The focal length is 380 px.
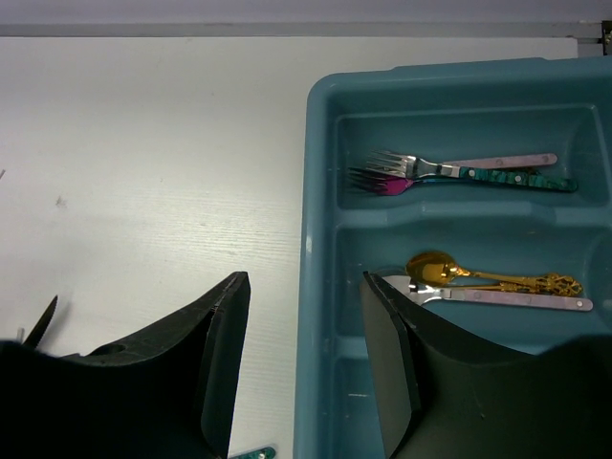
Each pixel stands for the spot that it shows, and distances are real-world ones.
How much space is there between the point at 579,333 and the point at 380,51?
0.378 meters

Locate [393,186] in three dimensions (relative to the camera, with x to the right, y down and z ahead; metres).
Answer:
(0.098, -0.044, 0.407)

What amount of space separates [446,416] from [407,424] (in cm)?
2.5

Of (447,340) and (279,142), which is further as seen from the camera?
(279,142)

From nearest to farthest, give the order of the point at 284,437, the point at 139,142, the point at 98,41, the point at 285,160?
1. the point at 284,437
2. the point at 285,160
3. the point at 139,142
4. the point at 98,41

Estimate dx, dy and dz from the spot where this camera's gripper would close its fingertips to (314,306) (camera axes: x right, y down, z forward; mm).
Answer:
(9, 43, 157)

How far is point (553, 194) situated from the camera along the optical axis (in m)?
0.383

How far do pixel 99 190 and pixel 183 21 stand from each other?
26.8 cm

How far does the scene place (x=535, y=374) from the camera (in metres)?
0.041

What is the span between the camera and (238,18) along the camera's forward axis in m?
0.516

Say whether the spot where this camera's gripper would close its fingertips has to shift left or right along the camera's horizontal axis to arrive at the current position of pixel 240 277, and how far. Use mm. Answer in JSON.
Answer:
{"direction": "left", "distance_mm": 23}

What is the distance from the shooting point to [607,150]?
13.44 inches

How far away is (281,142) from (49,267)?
325 mm

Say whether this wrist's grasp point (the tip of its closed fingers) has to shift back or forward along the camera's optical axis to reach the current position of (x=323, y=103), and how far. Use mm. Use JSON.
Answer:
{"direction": "forward", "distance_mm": 209}

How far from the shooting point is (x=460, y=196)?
0.398 metres

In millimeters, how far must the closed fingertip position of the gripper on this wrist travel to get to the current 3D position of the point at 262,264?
274

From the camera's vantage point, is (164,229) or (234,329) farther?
(164,229)

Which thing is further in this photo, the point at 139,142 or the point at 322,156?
the point at 139,142

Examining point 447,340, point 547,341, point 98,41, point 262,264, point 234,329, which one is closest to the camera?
point 447,340

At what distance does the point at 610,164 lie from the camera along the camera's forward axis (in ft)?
1.111

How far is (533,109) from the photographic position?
36.6 cm

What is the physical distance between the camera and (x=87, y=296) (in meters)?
0.442

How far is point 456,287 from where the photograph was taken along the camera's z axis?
0.369 m

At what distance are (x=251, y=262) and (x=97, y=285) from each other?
0.190 m

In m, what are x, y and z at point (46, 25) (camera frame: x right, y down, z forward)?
(-0.395, -0.312, 0.573)

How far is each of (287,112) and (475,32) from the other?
25.4 centimetres

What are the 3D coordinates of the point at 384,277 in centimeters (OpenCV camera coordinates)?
(8.1, 4.9, 37.3)
